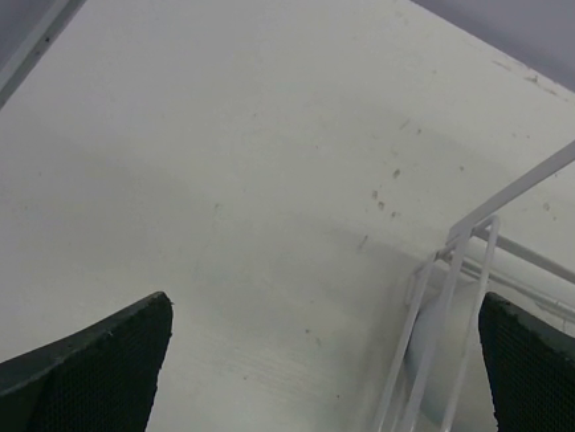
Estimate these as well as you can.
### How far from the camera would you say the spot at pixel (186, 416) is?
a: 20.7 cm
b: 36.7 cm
b: 36.7 cm

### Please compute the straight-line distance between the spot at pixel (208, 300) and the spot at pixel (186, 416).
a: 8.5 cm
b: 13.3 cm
a: 8.5 cm

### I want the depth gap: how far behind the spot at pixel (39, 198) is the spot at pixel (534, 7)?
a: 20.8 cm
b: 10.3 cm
b: 10.3 cm

